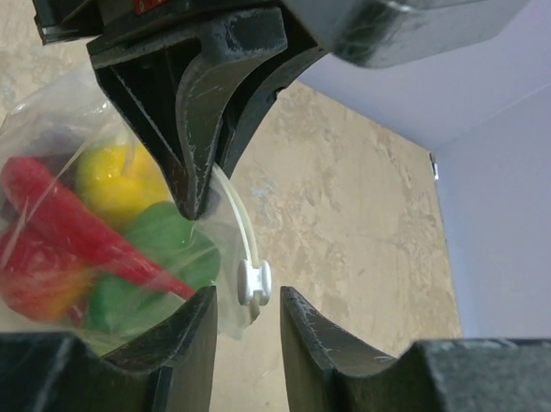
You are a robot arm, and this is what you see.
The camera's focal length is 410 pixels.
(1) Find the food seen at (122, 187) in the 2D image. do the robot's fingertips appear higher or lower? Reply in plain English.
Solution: The robot's fingertips are lower in the 2D image.
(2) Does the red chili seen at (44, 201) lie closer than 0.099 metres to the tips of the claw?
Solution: No
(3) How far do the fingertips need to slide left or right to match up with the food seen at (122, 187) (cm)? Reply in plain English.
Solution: The side offset from the fingertips to the food seen at (122, 187) works out to 7.5 centimetres to the left.
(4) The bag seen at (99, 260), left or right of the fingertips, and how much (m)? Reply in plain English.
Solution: Laterally, the bag seen at (99, 260) lies away from the gripper tips by 0.082 metres to the left.
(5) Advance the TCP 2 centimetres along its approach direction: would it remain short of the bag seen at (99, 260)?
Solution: Yes
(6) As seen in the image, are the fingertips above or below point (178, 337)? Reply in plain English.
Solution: In the image, the fingertips are above point (178, 337).
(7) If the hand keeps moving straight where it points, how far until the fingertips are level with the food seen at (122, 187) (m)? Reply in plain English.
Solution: Measured along the approach axis, the fingertips are short of the food seen at (122, 187) by 0.098 metres.
